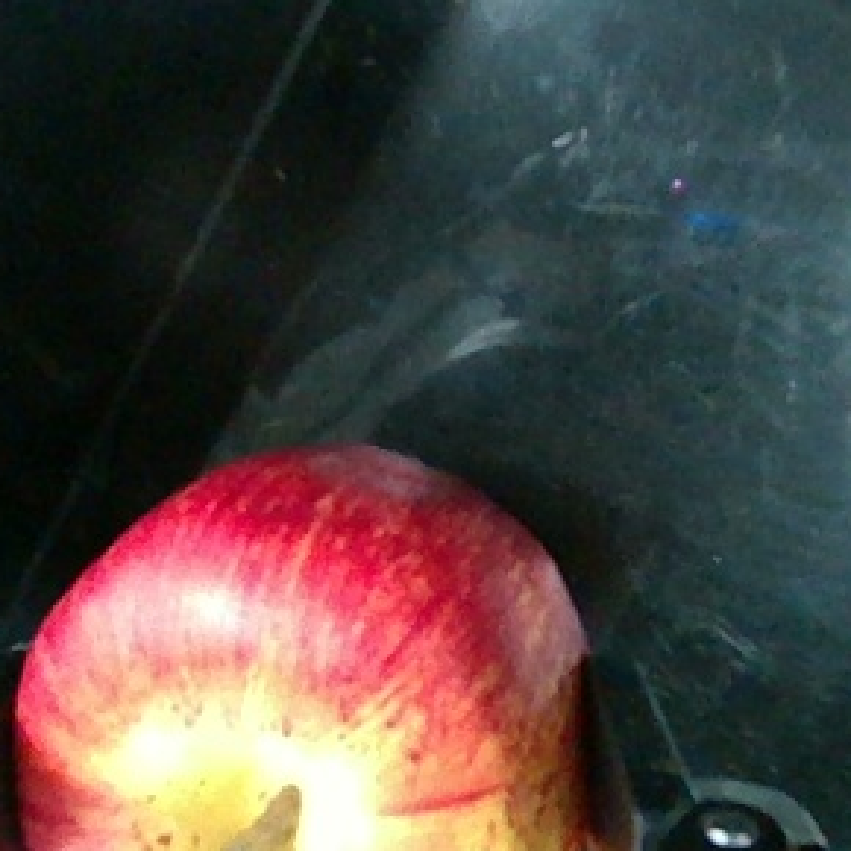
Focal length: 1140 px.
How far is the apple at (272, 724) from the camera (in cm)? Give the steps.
Real size ≈ 6.7 cm
Edge pixels: (16, 724), (579, 724)
Size in pixels = 579 - 16 = 563 px
Depth = focal length × real size / size in pixels = 1140 × 6.7 / 563 = 13.6 cm
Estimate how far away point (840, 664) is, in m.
0.190
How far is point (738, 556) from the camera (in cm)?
19.3
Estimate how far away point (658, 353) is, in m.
0.193
